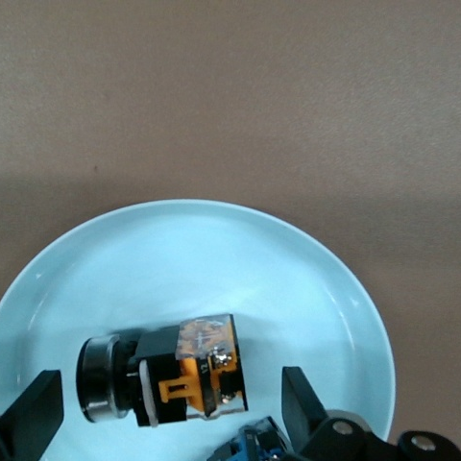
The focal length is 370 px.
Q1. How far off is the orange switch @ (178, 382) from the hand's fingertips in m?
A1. 0.021 meters

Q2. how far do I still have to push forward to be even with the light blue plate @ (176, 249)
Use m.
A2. 0.011 meters

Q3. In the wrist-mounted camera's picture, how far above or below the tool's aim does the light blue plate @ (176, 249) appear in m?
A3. 0.055 meters up

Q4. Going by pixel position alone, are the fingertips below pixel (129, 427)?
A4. no

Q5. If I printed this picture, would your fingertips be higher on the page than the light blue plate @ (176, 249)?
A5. no

